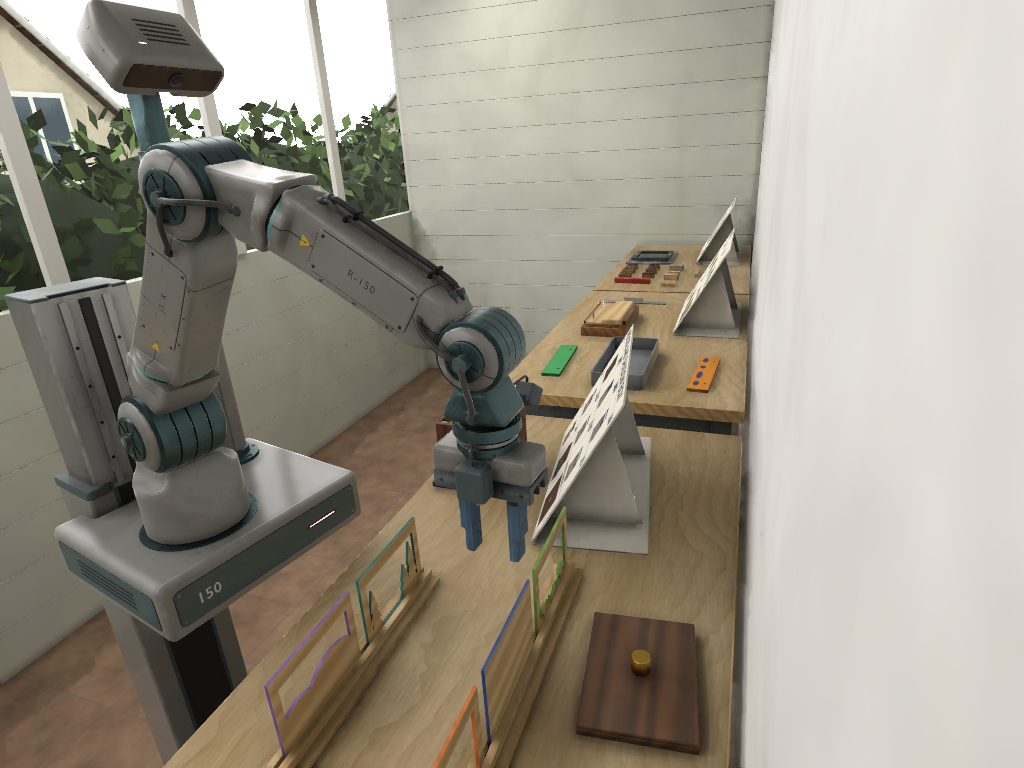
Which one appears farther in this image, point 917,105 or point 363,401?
point 363,401

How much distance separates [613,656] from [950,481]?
0.76 m

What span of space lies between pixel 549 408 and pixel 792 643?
1251 mm

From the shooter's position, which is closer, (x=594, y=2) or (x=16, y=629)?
(x=16, y=629)

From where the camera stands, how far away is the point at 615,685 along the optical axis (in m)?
0.75

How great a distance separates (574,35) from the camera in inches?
126.10

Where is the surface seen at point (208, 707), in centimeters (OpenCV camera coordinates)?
(-58.5, 62.4, 119.0)

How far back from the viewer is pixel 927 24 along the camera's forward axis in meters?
0.16

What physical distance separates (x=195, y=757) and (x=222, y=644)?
0.53 m

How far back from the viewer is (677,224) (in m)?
3.37

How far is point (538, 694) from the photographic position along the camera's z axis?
0.76m

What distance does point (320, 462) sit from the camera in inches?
42.91

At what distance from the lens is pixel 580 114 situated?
333.3 centimetres

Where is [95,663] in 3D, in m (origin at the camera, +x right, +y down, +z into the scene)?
(-1.291, 0.866, 1.913)

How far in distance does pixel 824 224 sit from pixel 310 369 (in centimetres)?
299.3

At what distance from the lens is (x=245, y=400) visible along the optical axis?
8.823ft

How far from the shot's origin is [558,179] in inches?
137.78

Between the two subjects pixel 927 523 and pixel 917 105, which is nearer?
pixel 927 523

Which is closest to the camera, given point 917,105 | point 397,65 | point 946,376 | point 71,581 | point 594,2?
point 946,376

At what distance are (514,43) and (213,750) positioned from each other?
3462mm

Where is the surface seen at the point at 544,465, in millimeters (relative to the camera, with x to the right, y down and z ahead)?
(33, 83, 627)

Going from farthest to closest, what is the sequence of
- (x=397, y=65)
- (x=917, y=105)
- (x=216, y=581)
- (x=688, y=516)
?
(x=397, y=65)
(x=688, y=516)
(x=216, y=581)
(x=917, y=105)

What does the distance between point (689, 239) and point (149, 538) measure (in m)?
3.07
